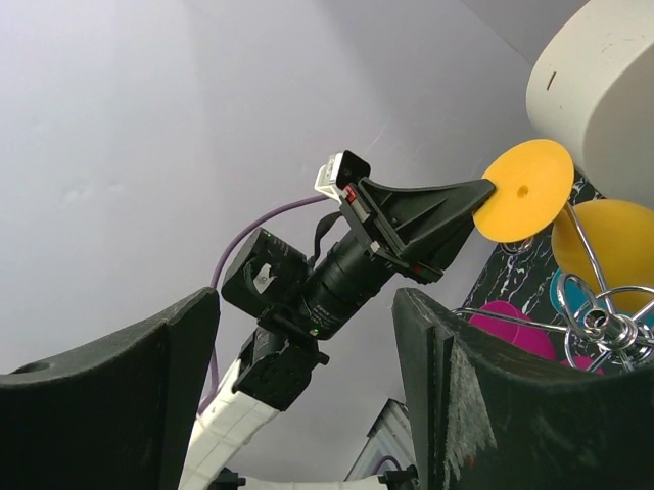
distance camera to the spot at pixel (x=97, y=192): 65.5 cm.
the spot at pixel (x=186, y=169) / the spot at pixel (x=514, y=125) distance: 64.4 cm.
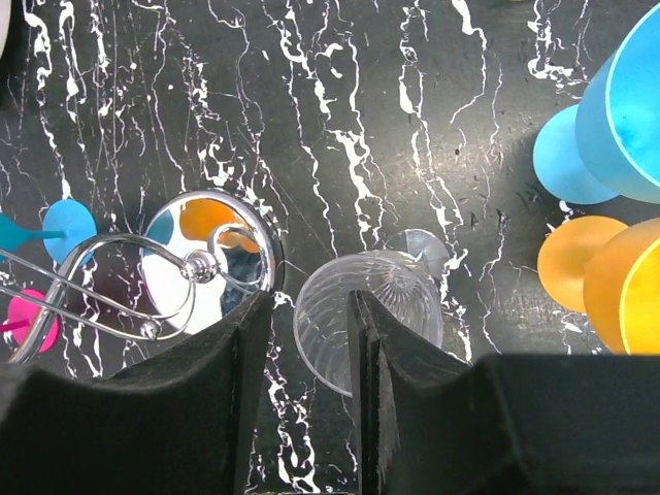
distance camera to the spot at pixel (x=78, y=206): 42.8 cm.
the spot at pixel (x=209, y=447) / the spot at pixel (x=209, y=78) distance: 37.3 cm.
